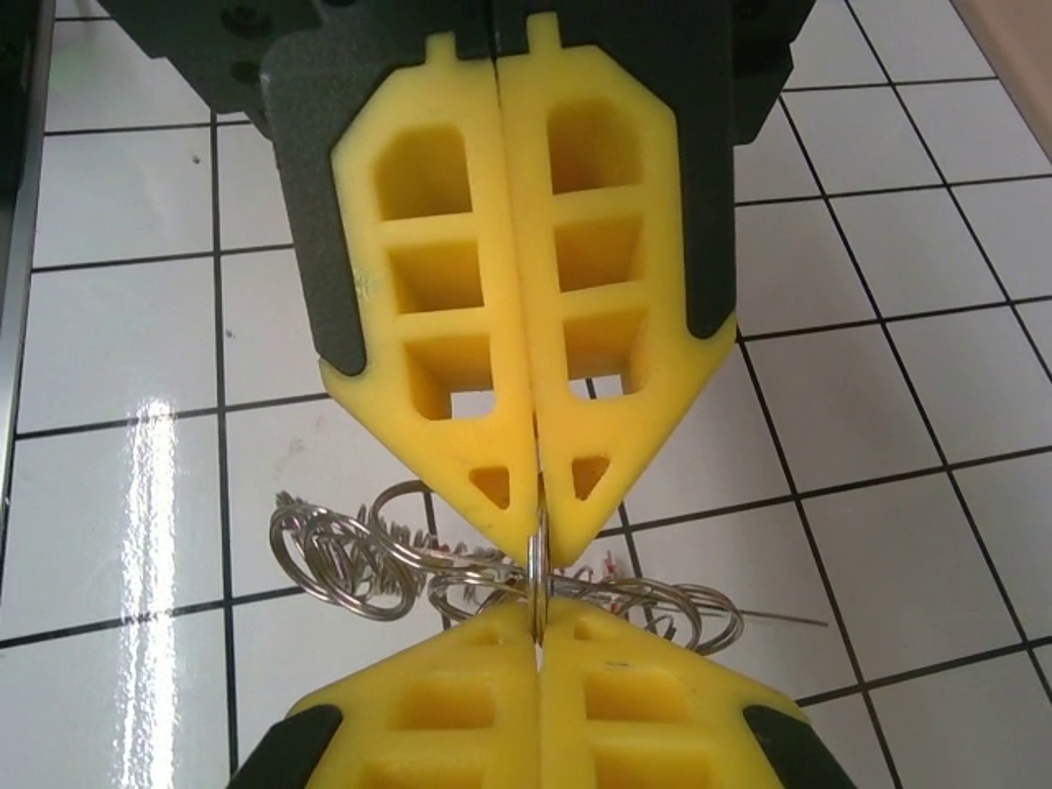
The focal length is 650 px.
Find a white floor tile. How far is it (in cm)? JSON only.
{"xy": [119, 336], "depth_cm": 35.0}
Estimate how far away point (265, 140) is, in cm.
41.2
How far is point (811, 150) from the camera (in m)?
0.466
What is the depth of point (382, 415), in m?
0.080
